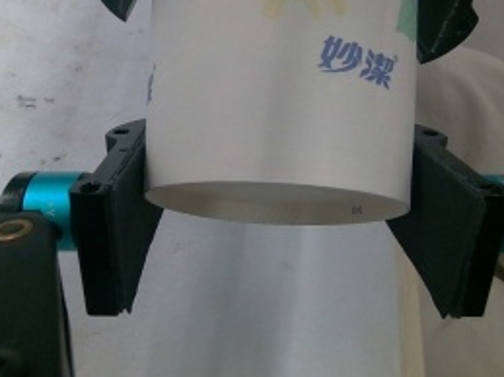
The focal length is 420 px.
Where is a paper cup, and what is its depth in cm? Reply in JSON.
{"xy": [281, 109], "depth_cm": 6.1}
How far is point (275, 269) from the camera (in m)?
0.17
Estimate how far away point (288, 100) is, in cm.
6.1
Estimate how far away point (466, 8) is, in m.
0.10
